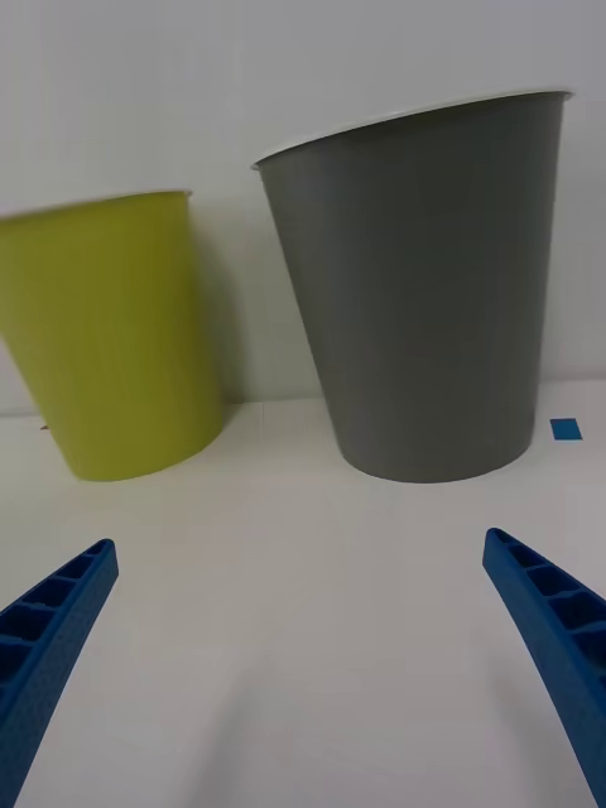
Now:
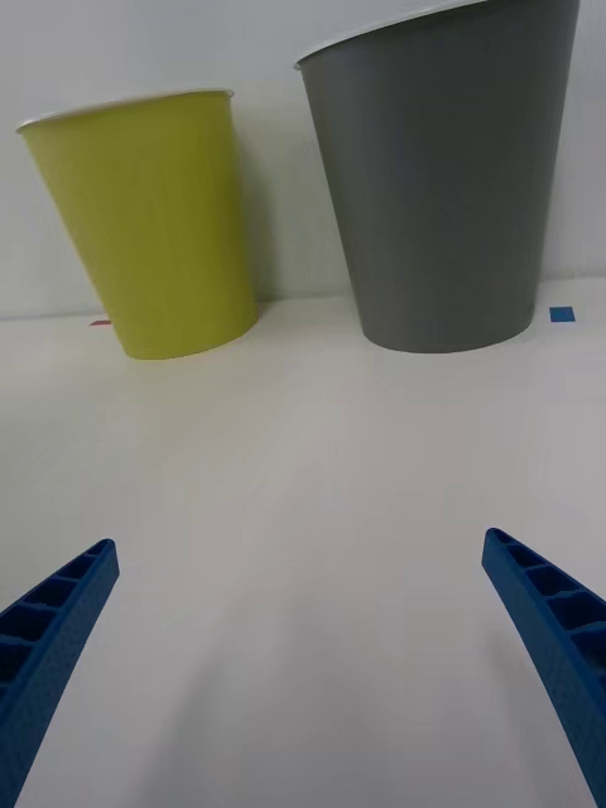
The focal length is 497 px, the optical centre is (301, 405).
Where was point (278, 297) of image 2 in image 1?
[249, 399]
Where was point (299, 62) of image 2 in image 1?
[258, 163]
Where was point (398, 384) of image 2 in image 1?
[382, 527]
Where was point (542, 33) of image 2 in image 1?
[526, 138]
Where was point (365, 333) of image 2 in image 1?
[342, 454]
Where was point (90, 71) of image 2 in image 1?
[47, 170]
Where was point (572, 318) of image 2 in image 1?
[578, 436]
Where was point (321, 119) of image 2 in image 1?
[284, 223]
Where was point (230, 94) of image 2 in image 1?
[188, 193]
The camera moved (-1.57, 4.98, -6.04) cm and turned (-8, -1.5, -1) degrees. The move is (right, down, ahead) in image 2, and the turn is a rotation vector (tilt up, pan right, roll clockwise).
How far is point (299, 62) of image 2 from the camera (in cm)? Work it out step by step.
In image 1: (258, 163)
Lens distortion: small
Corrected for the turn = (258, 163) rotated by (8, 1.5, 1) degrees = (273, 70)
Parallax in x = 273 - 299 = -26 px
Pixels from centre = 273 - 301 = -28 px
Depth = (focal length * move right - pixels from centre * move ahead) / parallax = (497 * (-1.57) - (-28) * (-6.04)) / (-26) = (-780.29 - 169.12) / (-26) = -949.41 / (-26) = 36.5 cm
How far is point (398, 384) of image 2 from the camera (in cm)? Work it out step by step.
In image 1: (382, 527)
Lens distortion: small
Corrected for the turn = (382, 527) rotated by (8, 1.5, 1) degrees = (392, 457)
Parallax in y = 457 - 384 = 73 px
Pixels from centre = 457 - 405 = 52 px
Depth = (focal length * move down - pixels from centre * move ahead) / parallax = (497 * 4.98 - 52 * (-6.04)) / 73 = (2475.06 - (-314.08)) / 73 = 2789.14 / 73 = 38.2 cm
